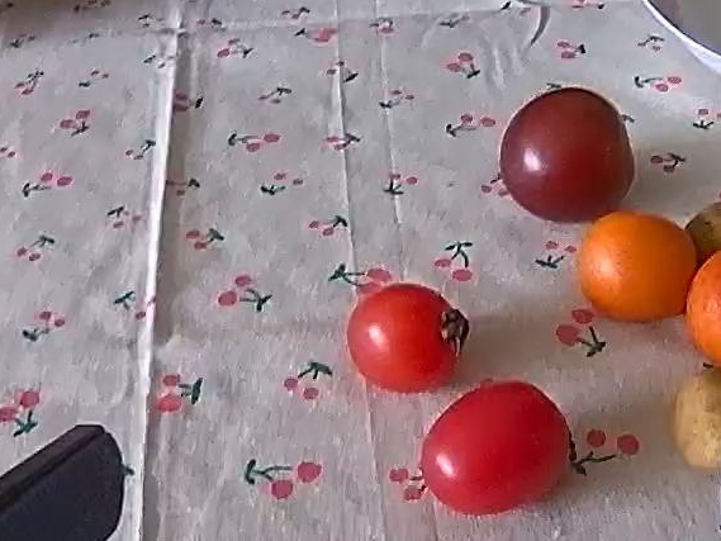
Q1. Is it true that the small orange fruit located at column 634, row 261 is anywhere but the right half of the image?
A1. No.

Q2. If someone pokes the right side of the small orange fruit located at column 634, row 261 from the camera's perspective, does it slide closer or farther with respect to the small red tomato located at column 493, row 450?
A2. Closer.

